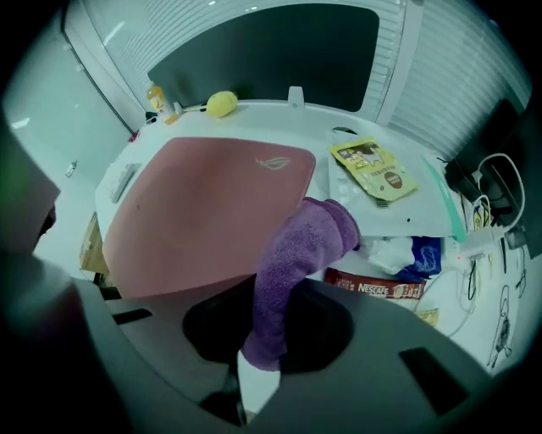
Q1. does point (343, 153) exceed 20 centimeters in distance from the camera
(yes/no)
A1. no

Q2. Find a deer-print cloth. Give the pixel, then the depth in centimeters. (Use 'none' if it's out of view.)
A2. none

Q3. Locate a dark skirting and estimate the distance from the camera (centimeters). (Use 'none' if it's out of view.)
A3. none

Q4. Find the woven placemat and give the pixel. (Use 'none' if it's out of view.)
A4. none

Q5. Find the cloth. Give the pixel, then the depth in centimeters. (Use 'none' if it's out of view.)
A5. (296, 263), 8.2 centimeters

